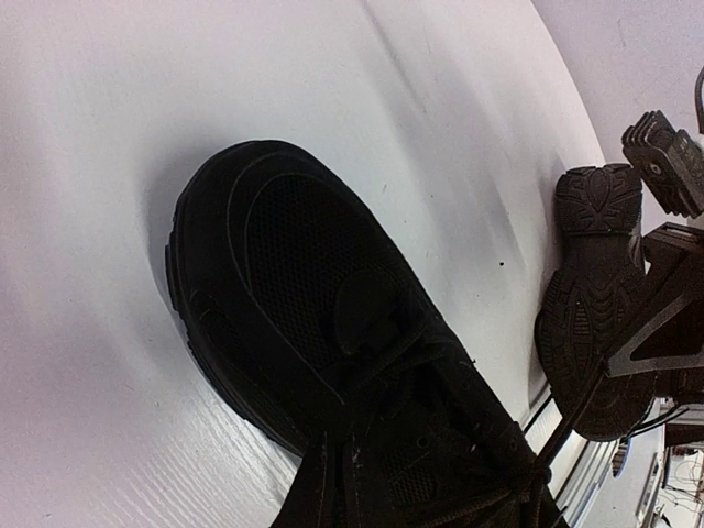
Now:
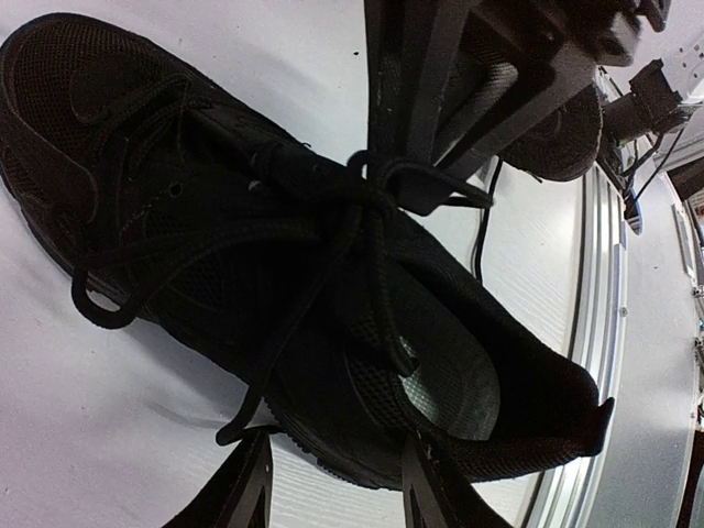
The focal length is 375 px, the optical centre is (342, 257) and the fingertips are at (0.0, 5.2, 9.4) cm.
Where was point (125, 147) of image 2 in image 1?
[382, 392]
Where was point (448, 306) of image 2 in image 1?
out of view
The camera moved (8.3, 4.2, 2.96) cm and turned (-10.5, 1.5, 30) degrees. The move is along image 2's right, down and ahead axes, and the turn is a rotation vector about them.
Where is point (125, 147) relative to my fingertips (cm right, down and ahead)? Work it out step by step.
In image 1: (382, 392)
Lens distortion: too large to triangulate
Depth by eye ~ 9.1 cm
Right of the camera ~ -6.1 cm
Down from the camera ~ -3.1 cm
Offset = (right, down, depth) - fingertips = (-6.1, -3.1, 9.1) - (0.0, 5.2, 9.4) = (-6.1, -8.3, -0.3) cm
Would the fingertips close on that exact spot? no
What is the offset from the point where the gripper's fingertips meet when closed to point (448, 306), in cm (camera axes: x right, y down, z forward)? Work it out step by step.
In image 1: out of view, so can't triangulate
Depth by eye ~ 10.8 cm
Right of the camera = (x - centre x) * depth / focal length = (448 - 342) * 10.8 / 375 = 3.1 cm
Down from the camera = (y - centre y) * depth / focal length = (306 - 257) * 10.8 / 375 = 1.4 cm
Offset = (right, down, depth) - fingertips = (3.1, 1.4, 10.8) - (0.0, 5.2, 9.4) = (3.1, -3.8, 1.4) cm
Would the fingertips close on that exact spot? no
